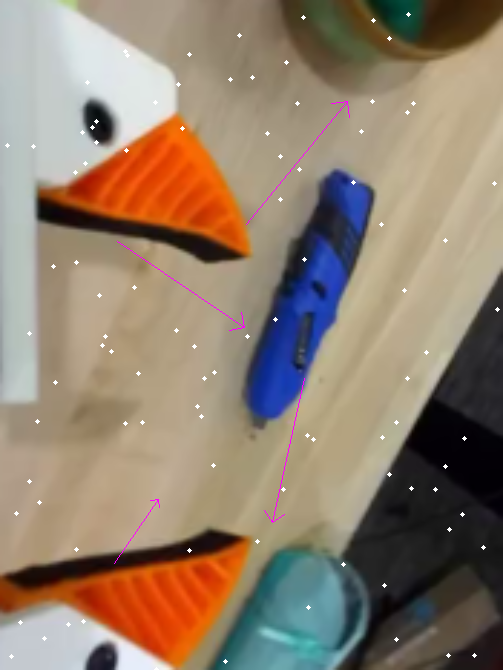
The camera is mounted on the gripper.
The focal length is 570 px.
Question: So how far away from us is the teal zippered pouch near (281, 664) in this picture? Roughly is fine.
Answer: 576 millimeters

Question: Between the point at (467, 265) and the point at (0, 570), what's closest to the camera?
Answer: The point at (0, 570)

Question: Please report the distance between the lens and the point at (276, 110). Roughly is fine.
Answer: 486 millimeters

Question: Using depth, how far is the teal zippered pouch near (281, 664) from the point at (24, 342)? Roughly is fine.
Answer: 585 millimeters

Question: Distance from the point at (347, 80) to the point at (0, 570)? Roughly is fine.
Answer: 533 millimeters

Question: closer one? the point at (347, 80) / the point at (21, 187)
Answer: The point at (21, 187)

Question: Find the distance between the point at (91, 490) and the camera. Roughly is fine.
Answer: 526 millimeters

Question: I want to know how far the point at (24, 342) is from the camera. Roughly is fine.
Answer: 109 millimeters

